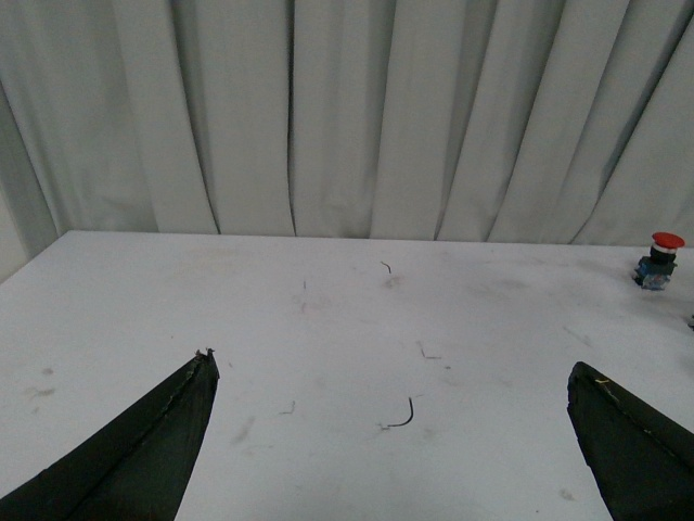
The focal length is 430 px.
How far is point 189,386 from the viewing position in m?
0.09

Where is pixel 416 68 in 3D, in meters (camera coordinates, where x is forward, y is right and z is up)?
(0.529, 0.085, 0.243)

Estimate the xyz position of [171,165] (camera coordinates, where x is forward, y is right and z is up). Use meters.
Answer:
(0.609, -0.249, 0.143)

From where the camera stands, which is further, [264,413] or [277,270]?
[277,270]

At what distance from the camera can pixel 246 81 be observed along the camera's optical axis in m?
0.55

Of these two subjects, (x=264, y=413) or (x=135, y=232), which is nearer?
(x=264, y=413)

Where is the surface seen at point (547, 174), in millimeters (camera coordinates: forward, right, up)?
(616, 285, 132)

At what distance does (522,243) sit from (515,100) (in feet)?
0.80

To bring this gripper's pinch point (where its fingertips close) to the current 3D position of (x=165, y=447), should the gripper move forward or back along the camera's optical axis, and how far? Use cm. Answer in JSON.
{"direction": "back", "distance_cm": 2.4}

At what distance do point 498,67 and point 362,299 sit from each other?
1.101 ft

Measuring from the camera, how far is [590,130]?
0.58m

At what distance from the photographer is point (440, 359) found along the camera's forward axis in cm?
47.2

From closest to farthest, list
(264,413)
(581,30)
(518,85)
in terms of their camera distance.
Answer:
(264,413) → (581,30) → (518,85)

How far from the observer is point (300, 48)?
52.3 centimetres

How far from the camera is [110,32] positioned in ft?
1.71

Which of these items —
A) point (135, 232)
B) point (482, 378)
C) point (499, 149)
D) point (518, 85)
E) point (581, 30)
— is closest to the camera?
point (482, 378)

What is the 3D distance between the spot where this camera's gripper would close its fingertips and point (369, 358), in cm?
37.7

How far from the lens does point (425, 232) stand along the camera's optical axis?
697mm

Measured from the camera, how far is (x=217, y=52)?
1.732 feet

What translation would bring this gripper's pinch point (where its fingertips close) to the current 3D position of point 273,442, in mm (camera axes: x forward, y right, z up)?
(273, -73, -131)

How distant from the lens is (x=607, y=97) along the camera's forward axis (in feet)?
1.83

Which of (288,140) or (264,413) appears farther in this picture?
(288,140)

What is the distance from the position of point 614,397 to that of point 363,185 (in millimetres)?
574

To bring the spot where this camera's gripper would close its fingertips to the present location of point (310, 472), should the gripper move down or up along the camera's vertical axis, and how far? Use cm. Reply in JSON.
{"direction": "down", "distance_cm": 14.6}

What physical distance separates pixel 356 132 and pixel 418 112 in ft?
0.28

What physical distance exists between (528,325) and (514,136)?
0.26 meters

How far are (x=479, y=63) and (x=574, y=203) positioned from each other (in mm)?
269
